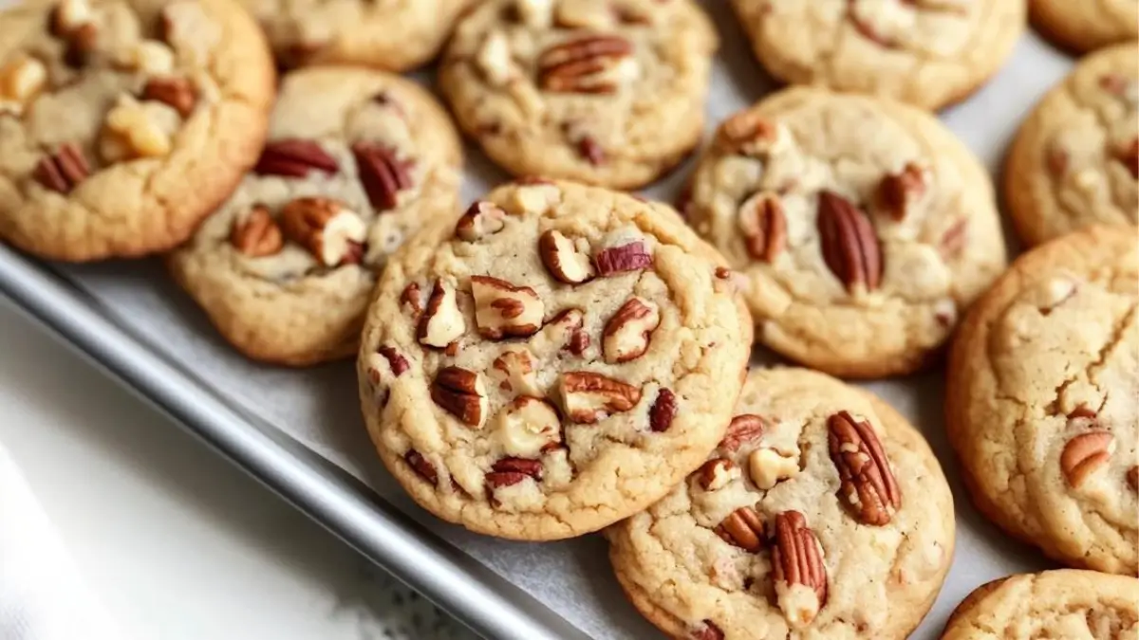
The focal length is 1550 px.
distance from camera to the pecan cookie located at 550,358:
29.2 centimeters
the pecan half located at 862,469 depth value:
29.0 centimeters
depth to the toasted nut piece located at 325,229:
31.7 centimeters
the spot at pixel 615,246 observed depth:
29.6 centimeters
